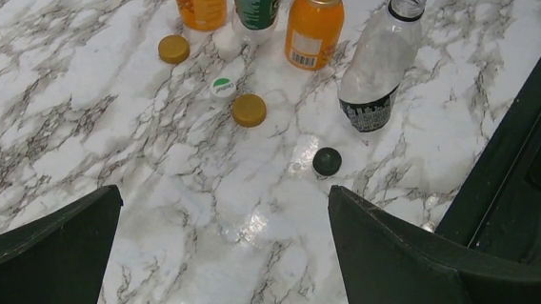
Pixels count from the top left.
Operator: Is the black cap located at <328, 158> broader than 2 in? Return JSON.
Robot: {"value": false}
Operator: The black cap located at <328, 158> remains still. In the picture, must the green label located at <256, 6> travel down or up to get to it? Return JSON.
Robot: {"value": "down"}
